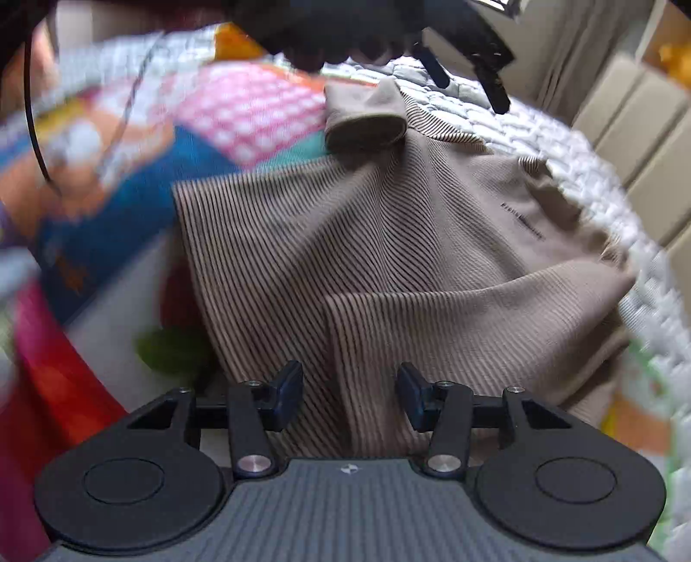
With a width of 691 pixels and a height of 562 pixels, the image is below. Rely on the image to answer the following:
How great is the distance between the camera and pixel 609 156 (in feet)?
1.681

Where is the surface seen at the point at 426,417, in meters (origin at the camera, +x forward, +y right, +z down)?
(0.090, 0.023, 0.037)

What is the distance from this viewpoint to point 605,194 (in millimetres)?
465

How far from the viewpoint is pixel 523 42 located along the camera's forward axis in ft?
3.441

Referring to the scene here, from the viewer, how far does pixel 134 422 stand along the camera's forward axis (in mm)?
63

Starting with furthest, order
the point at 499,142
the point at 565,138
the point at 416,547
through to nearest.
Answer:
the point at 565,138 → the point at 499,142 → the point at 416,547

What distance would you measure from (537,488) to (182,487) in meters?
0.064

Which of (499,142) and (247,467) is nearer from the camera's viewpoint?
(247,467)

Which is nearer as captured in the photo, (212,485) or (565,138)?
(212,485)

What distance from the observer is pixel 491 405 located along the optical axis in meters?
0.084

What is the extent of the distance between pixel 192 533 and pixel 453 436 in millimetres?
57

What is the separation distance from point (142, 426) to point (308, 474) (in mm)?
46

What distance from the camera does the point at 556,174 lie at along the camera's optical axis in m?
0.455

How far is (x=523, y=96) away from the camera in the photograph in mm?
1256

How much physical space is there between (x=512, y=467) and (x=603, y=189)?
2.267 feet

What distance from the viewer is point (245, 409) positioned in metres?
0.077

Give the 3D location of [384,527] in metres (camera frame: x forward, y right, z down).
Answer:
(0.041, 0.005, 0.037)

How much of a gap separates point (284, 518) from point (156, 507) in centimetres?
2.5

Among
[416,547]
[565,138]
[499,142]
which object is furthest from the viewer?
[565,138]

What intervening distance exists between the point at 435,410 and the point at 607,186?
28.05 inches

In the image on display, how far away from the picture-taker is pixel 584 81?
95.3 cm

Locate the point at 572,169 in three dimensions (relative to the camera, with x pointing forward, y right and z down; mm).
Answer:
(488, 438, -242)
